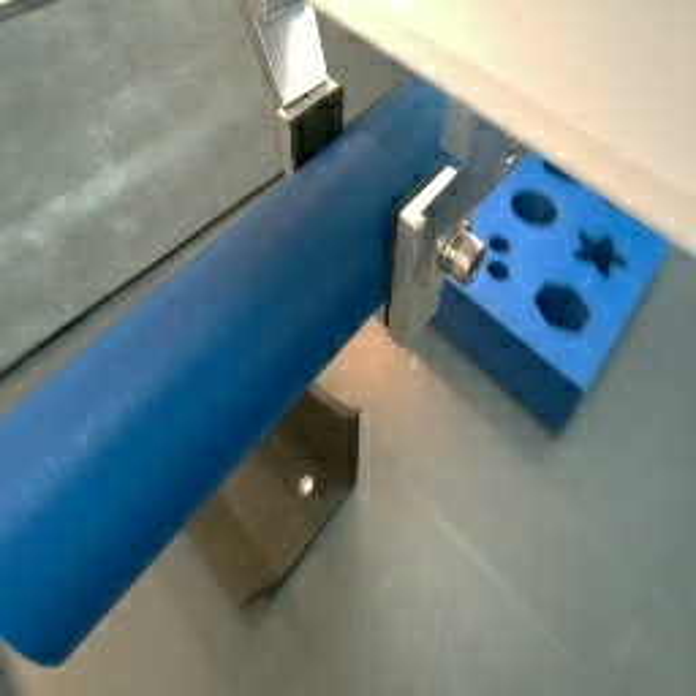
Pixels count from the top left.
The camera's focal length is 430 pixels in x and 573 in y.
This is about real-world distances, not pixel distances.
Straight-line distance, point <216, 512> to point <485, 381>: two hundred thirty-two millimetres.
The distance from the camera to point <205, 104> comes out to four hundred sixty-four millimetres.
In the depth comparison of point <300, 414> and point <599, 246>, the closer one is point <300, 414>.
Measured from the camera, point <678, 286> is four hundred twenty-two millimetres away.
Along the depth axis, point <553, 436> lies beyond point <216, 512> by fifty millimetres.
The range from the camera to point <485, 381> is three hundred sixty-six millimetres.
